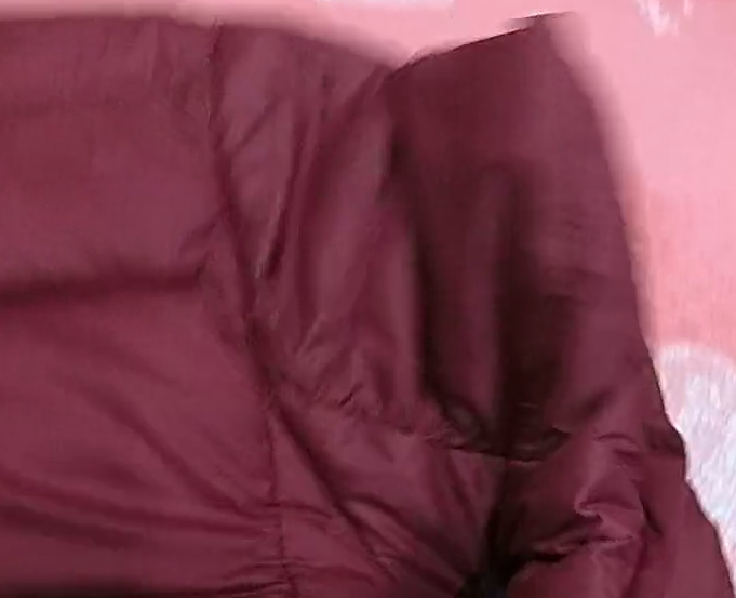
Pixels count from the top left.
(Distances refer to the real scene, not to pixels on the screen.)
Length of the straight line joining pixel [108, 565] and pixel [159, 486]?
roughly 2.4 cm
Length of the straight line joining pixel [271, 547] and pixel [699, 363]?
roughly 18.4 cm
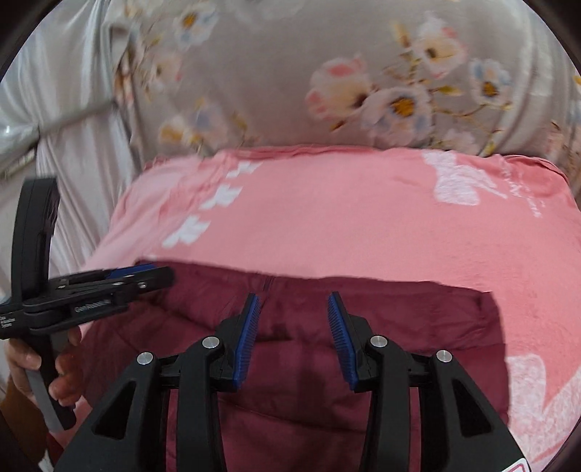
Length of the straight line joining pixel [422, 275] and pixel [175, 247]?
roughly 45.0 cm
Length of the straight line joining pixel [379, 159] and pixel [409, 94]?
roughly 20.9 cm
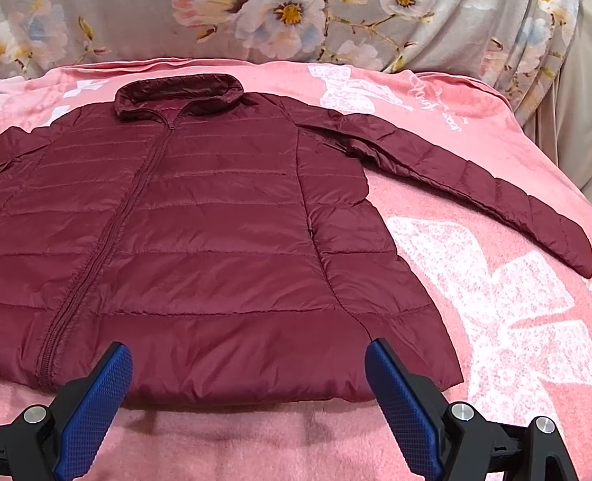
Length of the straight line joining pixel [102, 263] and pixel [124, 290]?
roughly 4.2 cm
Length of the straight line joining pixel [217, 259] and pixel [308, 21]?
roughly 69.5 cm
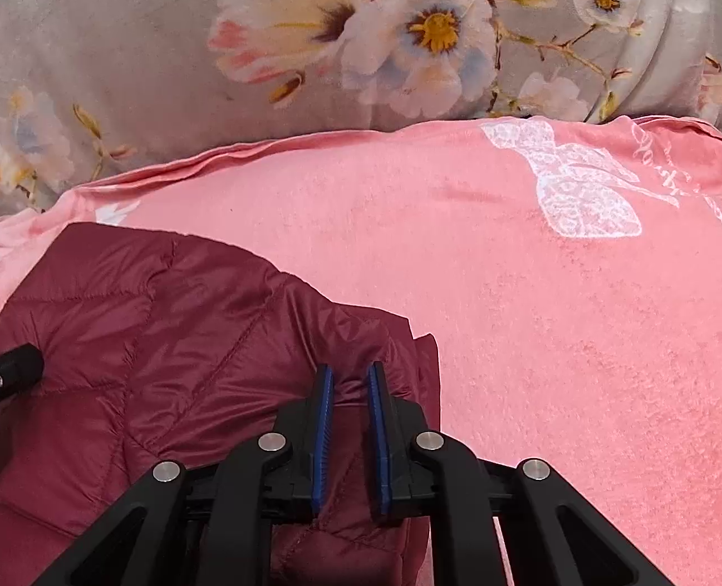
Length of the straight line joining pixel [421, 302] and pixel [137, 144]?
roughly 44.0 cm
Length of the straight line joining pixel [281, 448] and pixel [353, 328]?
roughly 6.3 cm
